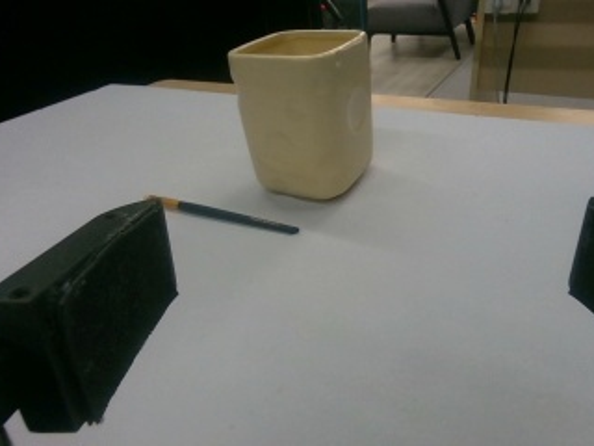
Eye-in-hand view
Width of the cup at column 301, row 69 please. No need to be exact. approximately 98 mm
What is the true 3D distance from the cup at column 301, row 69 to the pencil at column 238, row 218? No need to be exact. approximately 117 mm
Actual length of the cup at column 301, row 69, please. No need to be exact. approximately 139 mm
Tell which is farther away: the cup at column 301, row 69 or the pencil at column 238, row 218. the pencil
